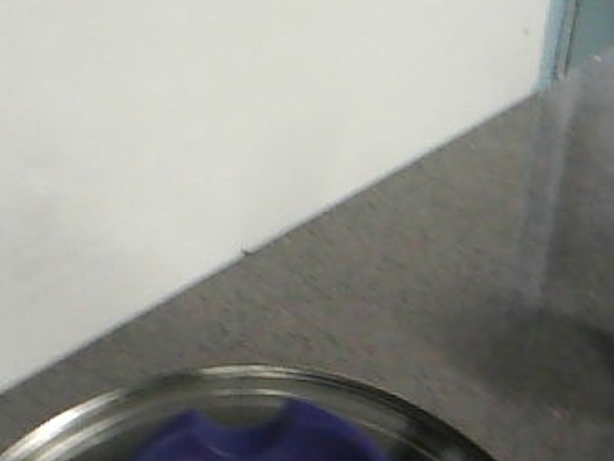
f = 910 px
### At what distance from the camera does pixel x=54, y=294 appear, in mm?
Its depth is about 462 mm.

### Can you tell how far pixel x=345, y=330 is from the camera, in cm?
Depth: 52 cm.

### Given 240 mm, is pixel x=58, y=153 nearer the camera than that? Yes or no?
no

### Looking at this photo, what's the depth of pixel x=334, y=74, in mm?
The camera is 566 mm from pixel x=334, y=74.

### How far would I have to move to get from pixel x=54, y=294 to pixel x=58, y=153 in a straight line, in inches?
That's roughly 3 in.

